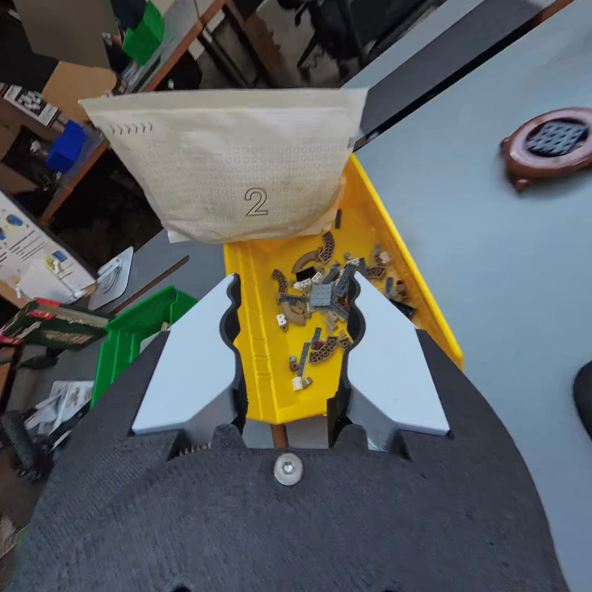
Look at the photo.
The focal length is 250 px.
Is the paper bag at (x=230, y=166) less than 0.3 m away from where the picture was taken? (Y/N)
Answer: Y
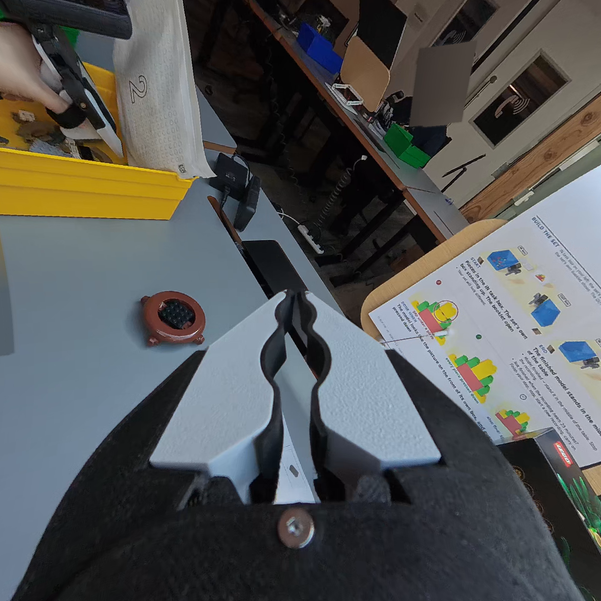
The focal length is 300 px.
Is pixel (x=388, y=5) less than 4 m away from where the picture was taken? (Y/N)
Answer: Y
